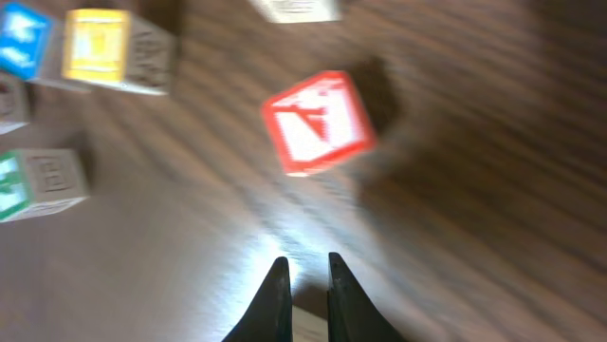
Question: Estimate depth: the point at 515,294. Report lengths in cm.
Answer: About 11.6 cm.

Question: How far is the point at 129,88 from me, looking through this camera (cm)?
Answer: About 14.4 cm.

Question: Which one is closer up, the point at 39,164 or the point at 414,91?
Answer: The point at 414,91.

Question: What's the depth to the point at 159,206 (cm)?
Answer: About 16.1 cm.

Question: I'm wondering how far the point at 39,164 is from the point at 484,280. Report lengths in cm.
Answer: About 21.5 cm.

